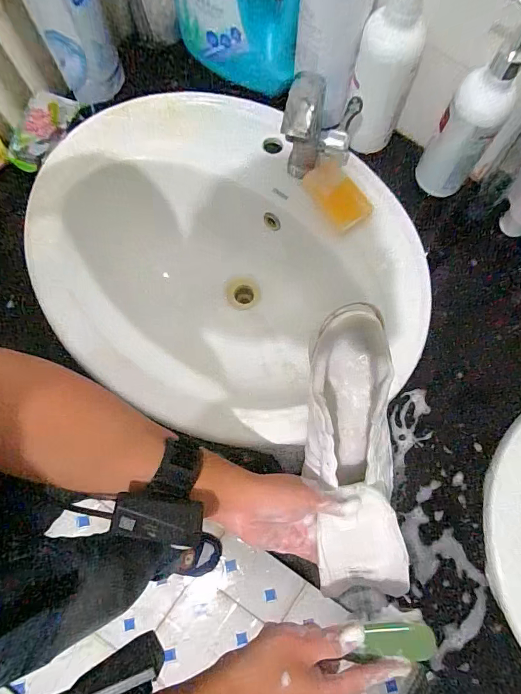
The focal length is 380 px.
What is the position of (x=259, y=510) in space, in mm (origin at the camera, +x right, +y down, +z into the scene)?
(-1, 156, 336)

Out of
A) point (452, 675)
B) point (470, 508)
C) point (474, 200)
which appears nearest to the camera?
point (470, 508)

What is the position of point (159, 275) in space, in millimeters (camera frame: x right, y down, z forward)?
(-148, -99, 595)

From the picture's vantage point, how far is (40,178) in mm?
550

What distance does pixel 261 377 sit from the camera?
1.869ft

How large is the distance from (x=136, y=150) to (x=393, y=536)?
22.65 inches

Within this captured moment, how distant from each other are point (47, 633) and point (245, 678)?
0.344 metres

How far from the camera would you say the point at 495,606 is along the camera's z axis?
38.4 cm

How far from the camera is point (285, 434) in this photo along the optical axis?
44.5cm

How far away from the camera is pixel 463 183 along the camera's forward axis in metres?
0.525

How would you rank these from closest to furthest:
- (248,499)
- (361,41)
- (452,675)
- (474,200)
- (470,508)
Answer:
(248,499) < (470,508) < (361,41) < (474,200) < (452,675)

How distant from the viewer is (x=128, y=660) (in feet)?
0.903

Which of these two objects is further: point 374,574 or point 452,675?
point 452,675

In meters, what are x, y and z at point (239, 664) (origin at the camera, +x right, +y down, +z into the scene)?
(-0.018, 0.259, 0.273)

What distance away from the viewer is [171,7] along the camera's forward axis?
570 mm

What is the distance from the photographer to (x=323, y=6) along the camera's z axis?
46.1 cm

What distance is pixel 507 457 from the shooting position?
433 mm

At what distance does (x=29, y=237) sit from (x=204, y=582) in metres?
1.001

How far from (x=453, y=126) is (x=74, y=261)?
0.501 metres

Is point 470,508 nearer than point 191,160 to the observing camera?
Yes

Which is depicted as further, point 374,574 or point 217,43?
point 217,43

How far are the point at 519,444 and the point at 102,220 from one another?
624mm

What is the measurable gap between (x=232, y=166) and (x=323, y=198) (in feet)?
0.433
